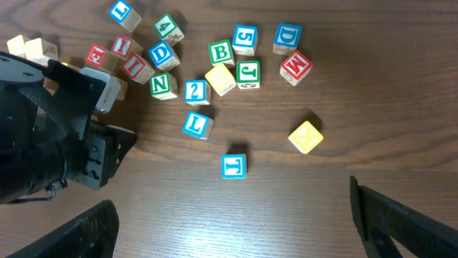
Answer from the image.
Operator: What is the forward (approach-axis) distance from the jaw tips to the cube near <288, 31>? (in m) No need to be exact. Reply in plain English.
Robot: Looking down the gripper's axis, the fingertips are behind the cube near <288, 31> by 0.26 m.
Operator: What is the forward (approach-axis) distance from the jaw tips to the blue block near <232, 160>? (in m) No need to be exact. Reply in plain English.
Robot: Looking down the gripper's axis, the fingertips are behind the blue block near <232, 160> by 0.19 m.
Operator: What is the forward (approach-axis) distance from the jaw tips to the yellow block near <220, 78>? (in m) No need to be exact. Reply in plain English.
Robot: Looking down the gripper's axis, the fingertips are behind the yellow block near <220, 78> by 0.24 m.
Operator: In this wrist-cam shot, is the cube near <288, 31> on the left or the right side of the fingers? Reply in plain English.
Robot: To grasp the cube near <288, 31>, the jaws have to slide right.
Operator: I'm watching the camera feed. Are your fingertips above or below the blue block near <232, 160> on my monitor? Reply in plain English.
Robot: The fingertips appear below the blue block near <232, 160> in the picture.
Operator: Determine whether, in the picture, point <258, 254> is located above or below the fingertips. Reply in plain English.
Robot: In the picture, point <258, 254> is below the fingertips.
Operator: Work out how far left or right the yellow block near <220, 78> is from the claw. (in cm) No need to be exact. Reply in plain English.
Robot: Measured sideways from the fingers, the position of the yellow block near <220, 78> is 1 cm left.
